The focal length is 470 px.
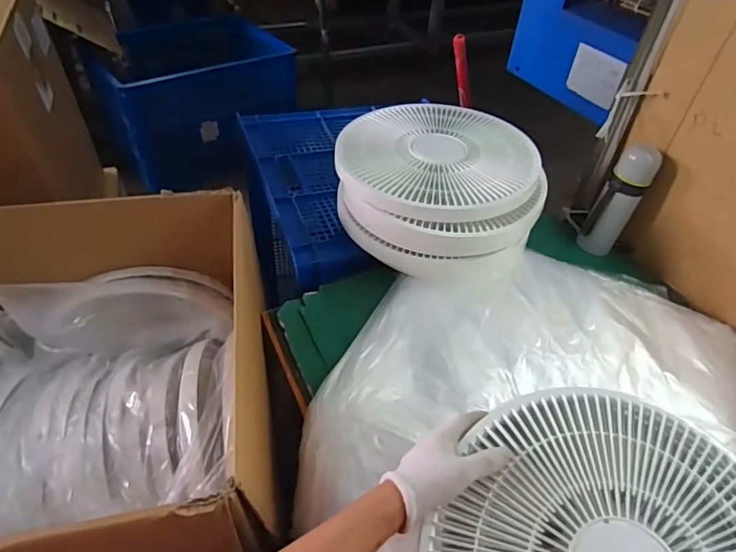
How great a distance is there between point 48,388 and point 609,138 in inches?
40.05

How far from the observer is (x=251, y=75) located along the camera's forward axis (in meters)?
2.256

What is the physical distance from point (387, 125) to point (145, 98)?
163.5 centimetres

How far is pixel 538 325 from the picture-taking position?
708 millimetres

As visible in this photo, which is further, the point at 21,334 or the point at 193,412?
the point at 21,334

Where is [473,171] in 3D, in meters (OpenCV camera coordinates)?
(0.179, -0.175, 0.784)

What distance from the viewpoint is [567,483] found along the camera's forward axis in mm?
441

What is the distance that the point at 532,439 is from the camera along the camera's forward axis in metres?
0.466

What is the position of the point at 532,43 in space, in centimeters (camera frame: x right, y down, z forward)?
(60.5, -85.1, 169.3)

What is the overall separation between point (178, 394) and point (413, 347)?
1.087 ft

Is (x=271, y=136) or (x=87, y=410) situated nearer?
(x=87, y=410)

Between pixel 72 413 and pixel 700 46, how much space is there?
1050mm

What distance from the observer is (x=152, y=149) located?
2195 mm

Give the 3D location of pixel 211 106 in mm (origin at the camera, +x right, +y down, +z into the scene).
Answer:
(-722, -785, 2237)

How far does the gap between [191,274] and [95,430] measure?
12.12 inches

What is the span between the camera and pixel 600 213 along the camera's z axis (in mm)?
858

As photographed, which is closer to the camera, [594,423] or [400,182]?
[594,423]

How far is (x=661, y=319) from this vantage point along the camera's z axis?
0.751 m

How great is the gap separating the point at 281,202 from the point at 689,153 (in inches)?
28.63

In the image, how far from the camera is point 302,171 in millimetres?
1031

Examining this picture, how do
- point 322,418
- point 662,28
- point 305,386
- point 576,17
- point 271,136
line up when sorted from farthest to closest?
1. point 576,17
2. point 271,136
3. point 662,28
4. point 305,386
5. point 322,418

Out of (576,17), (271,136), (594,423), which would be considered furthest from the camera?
(576,17)

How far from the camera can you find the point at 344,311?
29.64 inches
